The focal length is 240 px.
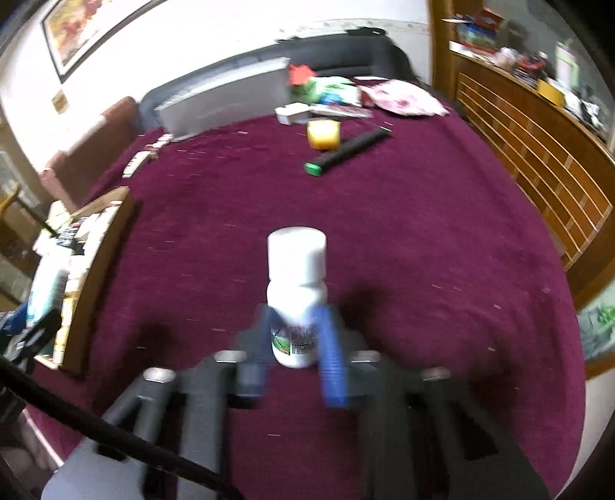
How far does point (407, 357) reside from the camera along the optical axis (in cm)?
13.9

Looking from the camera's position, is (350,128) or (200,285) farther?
(350,128)

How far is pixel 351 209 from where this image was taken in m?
0.23

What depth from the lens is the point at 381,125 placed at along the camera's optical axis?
32.2cm

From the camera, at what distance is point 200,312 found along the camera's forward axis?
0.19m

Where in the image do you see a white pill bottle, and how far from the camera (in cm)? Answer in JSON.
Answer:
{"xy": [296, 284], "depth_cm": 10.5}

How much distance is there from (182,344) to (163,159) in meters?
0.40

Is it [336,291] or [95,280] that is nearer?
[336,291]

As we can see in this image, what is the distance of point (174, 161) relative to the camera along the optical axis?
388 millimetres

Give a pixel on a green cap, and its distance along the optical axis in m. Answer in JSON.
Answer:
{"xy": [313, 169], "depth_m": 0.262}

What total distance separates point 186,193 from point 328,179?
19.9cm

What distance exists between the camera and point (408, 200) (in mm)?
221

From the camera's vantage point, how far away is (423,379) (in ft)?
0.20

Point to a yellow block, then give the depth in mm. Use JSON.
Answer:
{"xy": [324, 134], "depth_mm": 272}

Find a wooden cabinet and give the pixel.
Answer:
[538, 153]

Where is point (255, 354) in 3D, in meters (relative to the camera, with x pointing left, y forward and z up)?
(0.014, 0.078, -0.036)

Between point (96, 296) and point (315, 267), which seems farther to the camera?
point (96, 296)

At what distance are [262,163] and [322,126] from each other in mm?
96

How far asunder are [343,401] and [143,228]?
33.0 centimetres

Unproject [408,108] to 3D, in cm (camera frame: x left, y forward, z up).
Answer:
(-19.1, 31.4, 24.6)

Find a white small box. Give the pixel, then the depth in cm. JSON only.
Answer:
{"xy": [291, 112], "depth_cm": 35.4}

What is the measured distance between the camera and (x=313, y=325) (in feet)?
0.35
